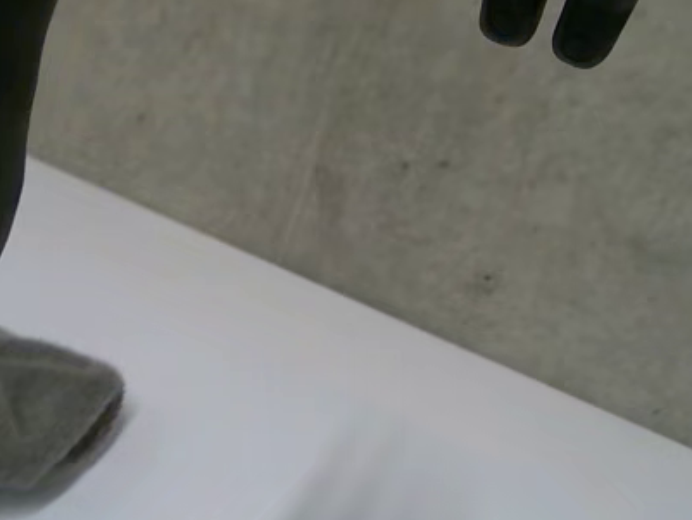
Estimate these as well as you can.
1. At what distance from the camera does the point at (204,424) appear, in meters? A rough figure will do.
Estimated at 0.51 meters.
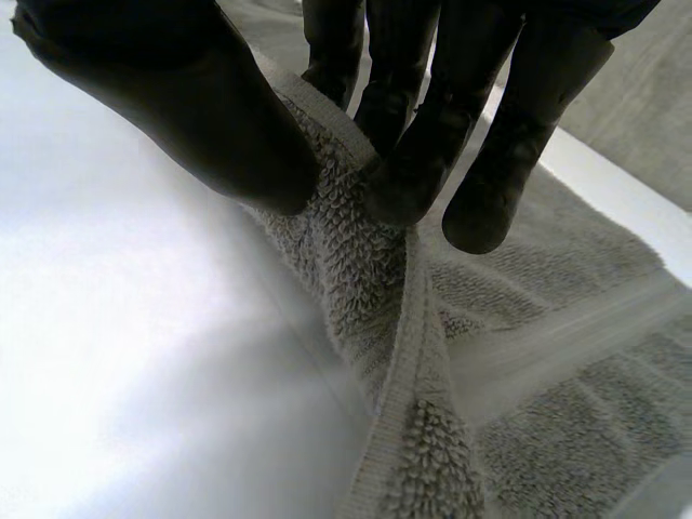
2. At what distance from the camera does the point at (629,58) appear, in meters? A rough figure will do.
Estimated at 0.52 meters.
